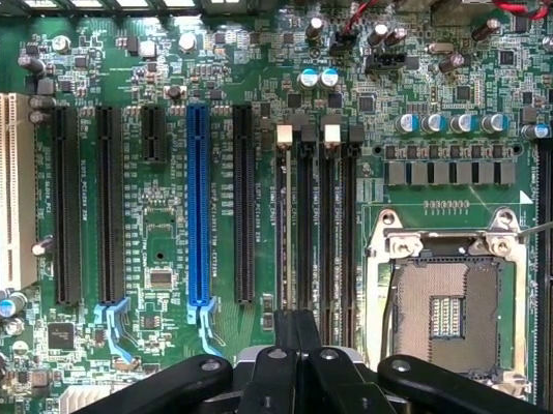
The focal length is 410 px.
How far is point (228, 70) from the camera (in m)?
0.19
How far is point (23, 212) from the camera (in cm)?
17.9
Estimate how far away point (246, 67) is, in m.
0.19
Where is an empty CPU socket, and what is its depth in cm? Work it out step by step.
Location: (446, 315)
Edge pixels: (394, 314), (496, 315)
Span in the image = sqrt((496 - 394)^2 + (315 - 314)^2) = 102 px
Real span ≈ 4.9 cm
Depth = focal length * real span / span in the image = 410 * 4.9 / 102 = 19.7 cm
